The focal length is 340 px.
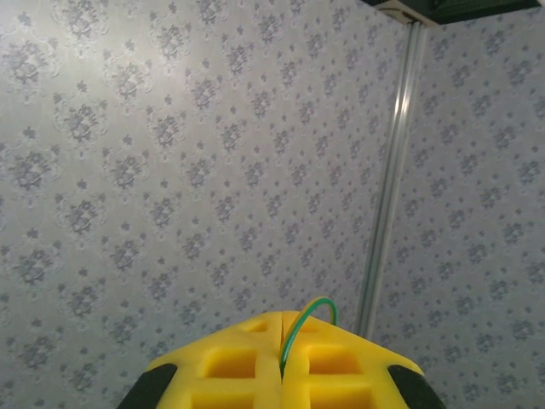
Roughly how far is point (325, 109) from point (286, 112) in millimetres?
111

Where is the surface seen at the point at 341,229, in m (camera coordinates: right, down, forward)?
(0.162, 0.062, 0.842)

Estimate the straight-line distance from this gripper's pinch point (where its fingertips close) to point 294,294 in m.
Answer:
0.714

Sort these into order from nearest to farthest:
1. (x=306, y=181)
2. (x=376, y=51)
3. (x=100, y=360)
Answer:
(x=100, y=360) < (x=306, y=181) < (x=376, y=51)

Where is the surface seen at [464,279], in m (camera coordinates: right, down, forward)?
(0.439, 0.175, 0.774)

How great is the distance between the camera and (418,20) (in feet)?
2.632

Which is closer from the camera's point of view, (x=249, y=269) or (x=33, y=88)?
(x=33, y=88)

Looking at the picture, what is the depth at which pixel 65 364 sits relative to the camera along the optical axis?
1.625 ft

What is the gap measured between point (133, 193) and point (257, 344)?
1.586 feet

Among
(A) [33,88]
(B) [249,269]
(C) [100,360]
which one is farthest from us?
(B) [249,269]

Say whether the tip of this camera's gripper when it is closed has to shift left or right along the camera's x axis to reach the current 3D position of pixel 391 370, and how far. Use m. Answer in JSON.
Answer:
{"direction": "right", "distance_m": 0.020}

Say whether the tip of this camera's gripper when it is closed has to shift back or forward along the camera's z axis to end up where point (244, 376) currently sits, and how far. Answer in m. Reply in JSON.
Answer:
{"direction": "back", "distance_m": 0.020}

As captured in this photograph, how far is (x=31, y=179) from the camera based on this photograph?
1.378 ft

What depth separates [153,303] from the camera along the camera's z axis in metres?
0.564

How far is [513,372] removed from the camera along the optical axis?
70.4 centimetres

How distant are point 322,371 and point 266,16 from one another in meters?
0.624

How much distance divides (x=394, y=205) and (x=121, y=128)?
0.695m

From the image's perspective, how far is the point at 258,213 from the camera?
663 millimetres

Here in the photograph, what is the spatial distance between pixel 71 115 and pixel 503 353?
0.922 meters

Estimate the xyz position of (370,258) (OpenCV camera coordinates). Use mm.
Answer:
(263, 151, 940)

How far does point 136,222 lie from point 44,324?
0.608ft

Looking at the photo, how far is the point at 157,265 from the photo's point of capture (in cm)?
55.2

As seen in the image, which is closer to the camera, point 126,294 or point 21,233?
point 21,233

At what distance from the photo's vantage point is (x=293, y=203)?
0.718m

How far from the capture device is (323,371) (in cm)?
7.3

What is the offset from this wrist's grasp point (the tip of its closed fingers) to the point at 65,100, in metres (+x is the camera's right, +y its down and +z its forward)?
(-0.272, -0.169, 0.332)
